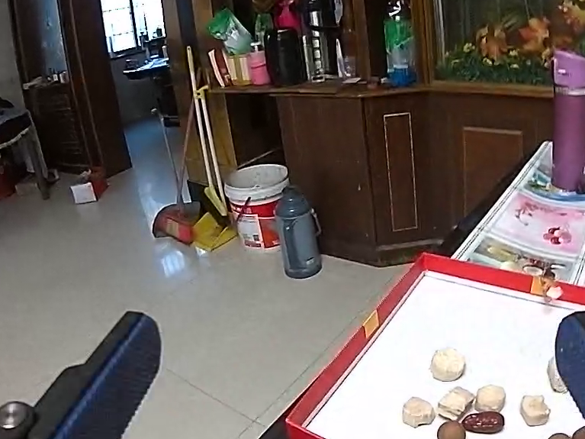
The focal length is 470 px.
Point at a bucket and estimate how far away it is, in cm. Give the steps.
Location: (252, 192)
Opposite edges: (257, 165), (257, 250)
Apparent size = 250 - 165 = 85 px
Physical size: about 39.7 cm
Depth = focal length * physical size / apparent size = 470 * 39.7 / 85 = 219.5 cm
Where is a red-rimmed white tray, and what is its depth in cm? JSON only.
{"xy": [498, 315], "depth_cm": 44.4}
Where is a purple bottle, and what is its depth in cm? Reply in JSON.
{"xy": [570, 71], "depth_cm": 64.8}
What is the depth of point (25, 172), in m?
3.33
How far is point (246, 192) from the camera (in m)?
2.01
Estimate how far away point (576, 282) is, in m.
0.49
